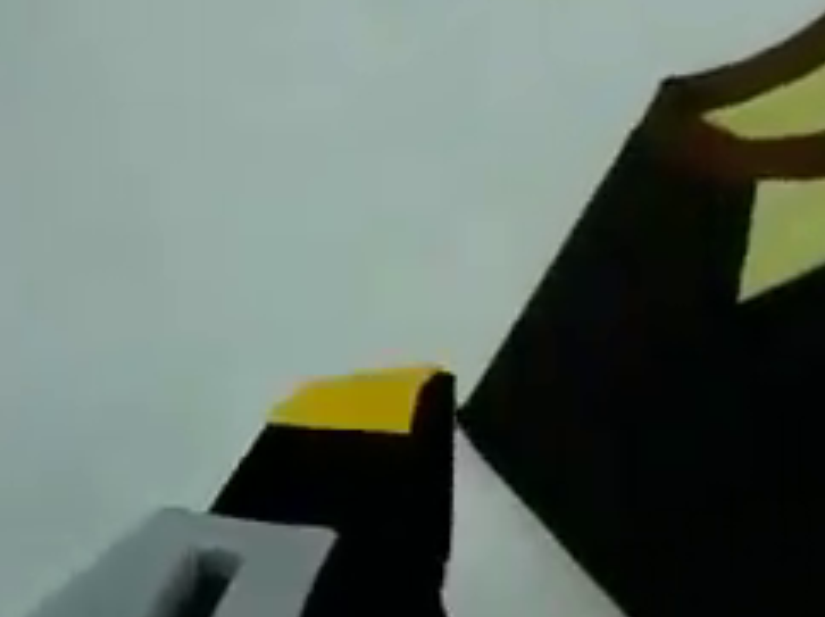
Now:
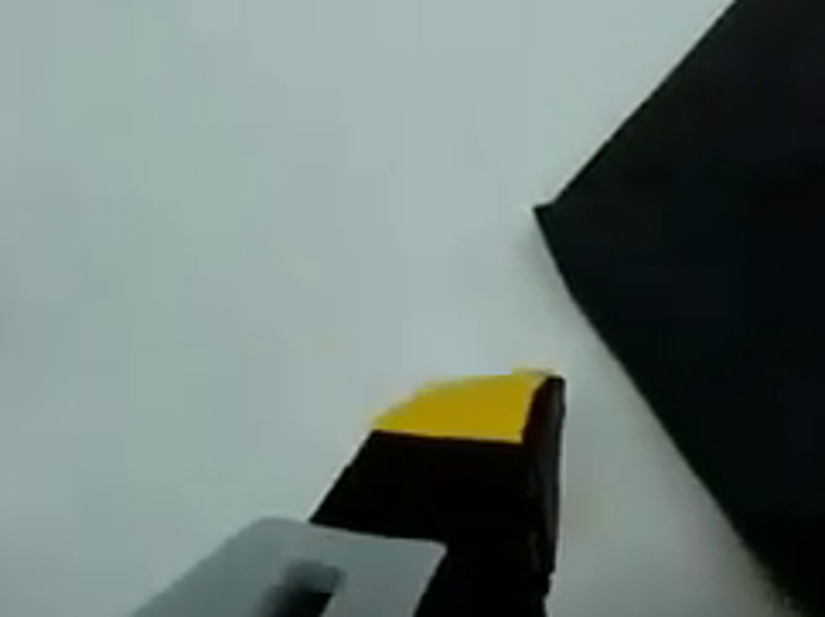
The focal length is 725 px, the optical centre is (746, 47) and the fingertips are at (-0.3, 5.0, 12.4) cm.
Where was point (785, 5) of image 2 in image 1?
[611, 223]
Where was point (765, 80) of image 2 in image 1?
[601, 290]
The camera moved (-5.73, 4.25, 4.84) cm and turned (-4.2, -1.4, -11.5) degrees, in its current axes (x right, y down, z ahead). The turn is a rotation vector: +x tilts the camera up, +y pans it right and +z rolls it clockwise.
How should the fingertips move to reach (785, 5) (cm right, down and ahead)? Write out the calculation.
Match in image 1: (611, 223)
Lens distortion: small
With the camera's turn undone = (611, 223) rotated by (4.2, 1.4, 11.5) degrees = (604, 139)
Shift in x = 604 - 785 = -181 px
Pixels from centre = 604 - 746 = -142 px
Depth = (focal length · move right - pixels from centre · move ahead) / shift = (725 · (-5.73) - (-142) · 4.84) / (-181) = (-4154.25 - (-687.28)) / (-181) = -3466.97 / (-181) = 19.2 cm
Right of the camera = (x - centre x) · depth / focal length = (785 - 746) · 19.2 / 725 = 1.0 cm
Down from the camera = (y - centre y) · depth / focal length = (5 - 47) · 19.2 / 725 = -1.1 cm
Offset = (right, down, depth) - fingertips = (1.0, -1.1, 19.2) - (-0.3, 5.0, 12.4) = (1.3, -6.1, 6.8) cm
Between the fingers? no
